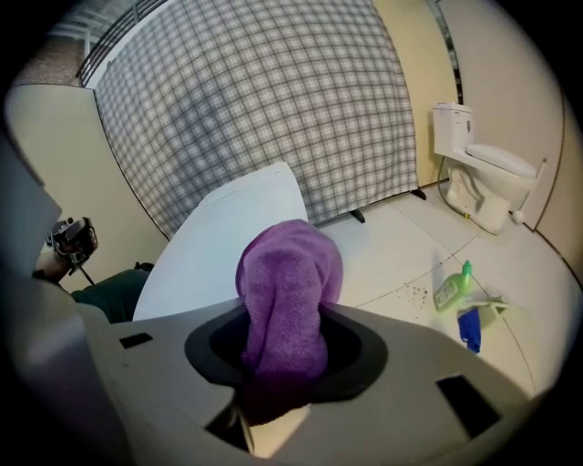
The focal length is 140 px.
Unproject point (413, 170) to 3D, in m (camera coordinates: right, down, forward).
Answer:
(0.878, -0.427, 0.737)

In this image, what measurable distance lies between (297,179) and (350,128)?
1.330ft

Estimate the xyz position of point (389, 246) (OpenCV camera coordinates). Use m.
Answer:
(0.541, 0.085, 0.650)

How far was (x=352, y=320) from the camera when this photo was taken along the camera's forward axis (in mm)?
67

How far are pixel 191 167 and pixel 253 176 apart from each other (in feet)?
1.383

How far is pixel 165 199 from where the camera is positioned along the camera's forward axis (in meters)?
0.721

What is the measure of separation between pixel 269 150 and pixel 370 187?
2.152 feet

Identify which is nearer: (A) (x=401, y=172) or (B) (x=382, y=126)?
(B) (x=382, y=126)

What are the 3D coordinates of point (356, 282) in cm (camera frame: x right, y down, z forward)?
(31.2, 24.4, 58.4)

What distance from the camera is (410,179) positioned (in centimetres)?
77.7

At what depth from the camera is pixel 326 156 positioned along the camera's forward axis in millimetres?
676

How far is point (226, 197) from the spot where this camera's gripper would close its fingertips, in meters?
0.428

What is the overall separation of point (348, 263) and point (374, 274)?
0.142 metres

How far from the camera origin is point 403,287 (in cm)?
47.9

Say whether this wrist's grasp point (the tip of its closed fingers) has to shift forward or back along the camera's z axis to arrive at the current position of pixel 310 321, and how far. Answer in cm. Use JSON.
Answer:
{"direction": "back", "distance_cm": 2.5}

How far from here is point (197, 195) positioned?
72.3cm

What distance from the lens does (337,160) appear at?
2.276ft

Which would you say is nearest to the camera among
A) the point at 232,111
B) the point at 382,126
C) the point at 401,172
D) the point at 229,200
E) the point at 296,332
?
the point at 296,332

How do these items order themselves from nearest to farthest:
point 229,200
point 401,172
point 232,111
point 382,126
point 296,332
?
point 296,332 < point 229,200 < point 232,111 < point 382,126 < point 401,172

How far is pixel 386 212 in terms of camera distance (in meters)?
0.818

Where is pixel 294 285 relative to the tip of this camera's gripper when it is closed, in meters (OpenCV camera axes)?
(0.010, -0.016, -0.017)

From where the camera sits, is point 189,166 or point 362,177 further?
point 362,177

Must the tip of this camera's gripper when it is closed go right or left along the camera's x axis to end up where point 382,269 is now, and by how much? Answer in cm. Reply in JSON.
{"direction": "right", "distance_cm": 45.2}

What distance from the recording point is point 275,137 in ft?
1.974

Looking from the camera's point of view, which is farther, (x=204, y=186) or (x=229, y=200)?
(x=204, y=186)

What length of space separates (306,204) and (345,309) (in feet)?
2.545

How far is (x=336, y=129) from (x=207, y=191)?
2.580 ft
